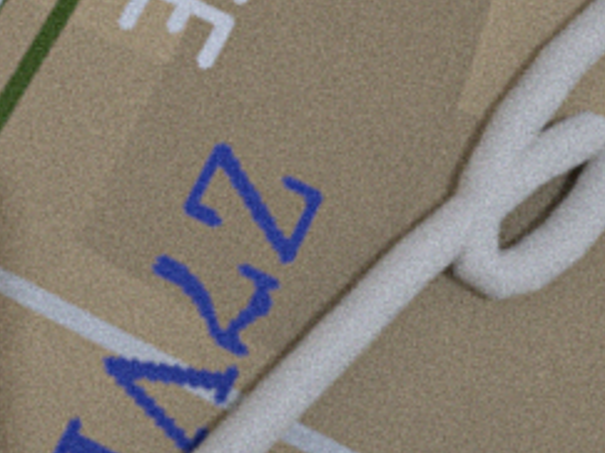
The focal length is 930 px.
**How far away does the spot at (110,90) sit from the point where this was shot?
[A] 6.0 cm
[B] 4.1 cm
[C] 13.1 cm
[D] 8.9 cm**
[C] 13.1 cm

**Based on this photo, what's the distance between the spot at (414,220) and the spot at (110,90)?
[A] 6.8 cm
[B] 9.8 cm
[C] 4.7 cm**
[C] 4.7 cm

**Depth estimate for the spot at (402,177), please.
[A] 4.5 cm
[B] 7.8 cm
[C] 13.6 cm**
[C] 13.6 cm

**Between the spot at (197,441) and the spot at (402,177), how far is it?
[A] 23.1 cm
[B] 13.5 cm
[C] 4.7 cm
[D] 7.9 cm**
[C] 4.7 cm

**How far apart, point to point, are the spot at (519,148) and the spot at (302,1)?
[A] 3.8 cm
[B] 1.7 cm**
[A] 3.8 cm

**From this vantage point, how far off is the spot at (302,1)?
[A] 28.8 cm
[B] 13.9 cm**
[B] 13.9 cm

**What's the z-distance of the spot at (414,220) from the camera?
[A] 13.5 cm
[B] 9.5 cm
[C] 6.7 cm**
[A] 13.5 cm

